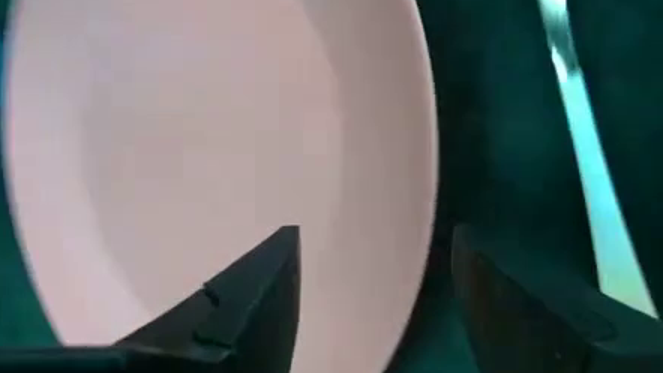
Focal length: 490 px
What distance separates the surface at column 114, row 50 from the camera?
22.5cm
What's the range from the camera to the surface at column 611, row 69?
11.0cm
Judging by depth only, is the surface at column 561, row 167 nearer to the viewer than the surface at column 138, row 161? Return a boolean.
true
What's the z-distance of the surface at column 495, row 30 from the camera?
12.5cm
is the camera less than 42cm away from the surface at column 57, row 298
Return a boolean.
true
